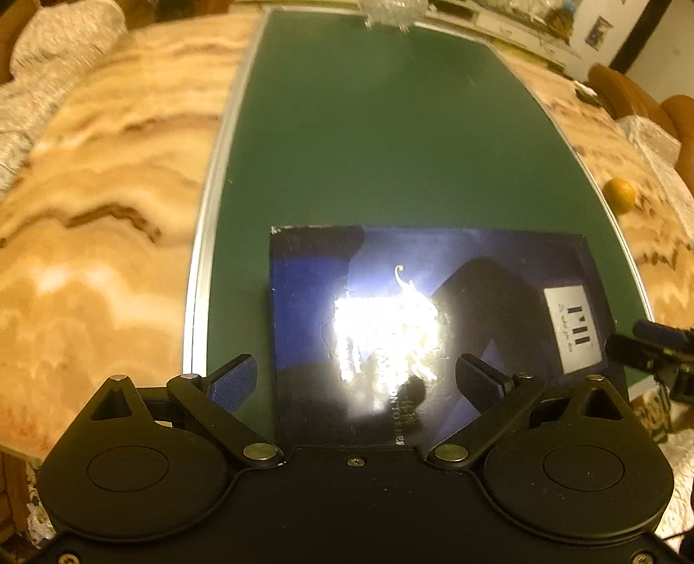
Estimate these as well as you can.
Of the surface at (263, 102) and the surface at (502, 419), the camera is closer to the surface at (502, 419).
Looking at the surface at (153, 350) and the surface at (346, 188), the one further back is the surface at (346, 188).
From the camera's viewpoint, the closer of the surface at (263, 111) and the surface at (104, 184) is the surface at (104, 184).
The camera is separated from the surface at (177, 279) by 10 inches.
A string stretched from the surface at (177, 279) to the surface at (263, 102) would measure 10 inches.
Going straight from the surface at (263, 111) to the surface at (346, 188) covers 6 inches.
